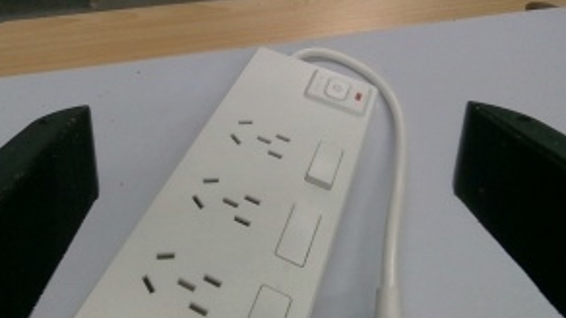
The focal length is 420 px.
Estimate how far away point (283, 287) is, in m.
0.180
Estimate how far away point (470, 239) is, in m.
0.230
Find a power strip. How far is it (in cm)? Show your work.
Position in the image: (218, 268)
Opposite edges: (173, 176), (320, 276)
Size in the image = √((320 − 173)² + (276 − 176)²) = 178 px
Physical size ≈ 8.5 cm
Distance from the camera = focal length × physical size ÷ size in the image = 420 × 8.5 ÷ 178 = 20.1 cm
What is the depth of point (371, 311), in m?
0.200
